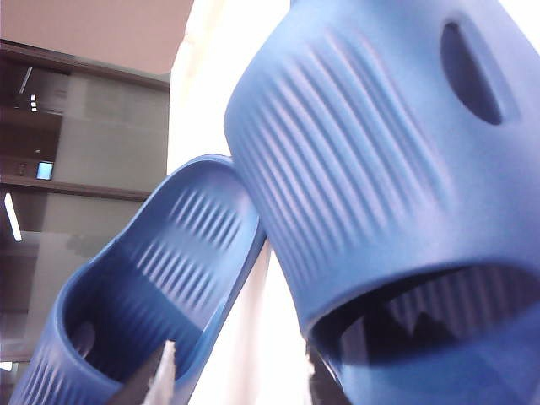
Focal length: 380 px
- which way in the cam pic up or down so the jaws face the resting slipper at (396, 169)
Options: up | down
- up
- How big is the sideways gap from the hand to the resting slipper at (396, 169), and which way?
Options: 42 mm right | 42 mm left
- 42 mm right
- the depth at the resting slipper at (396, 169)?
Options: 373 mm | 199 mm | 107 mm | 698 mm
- 107 mm
